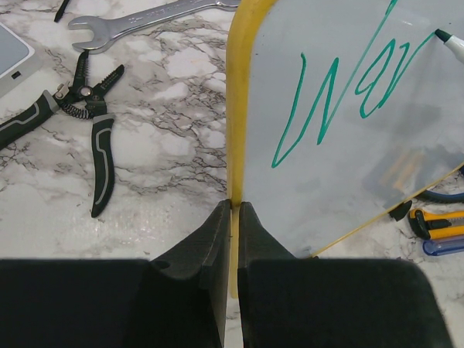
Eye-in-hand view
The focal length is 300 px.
**How far are the pincers' tips from the whiteboard located at (399, 114)?
Options: 155 mm | 106 mm | 72 mm**
106 mm

**how far do I still have to push forward to be even with the wrench located at (107, 30)
Options: 179 mm | 256 mm**
256 mm

**Need the left-right offset of the wrench located at (107, 30) wrt the fingertips.
Options: left: 154 mm | right: 154 mm**
left: 154 mm

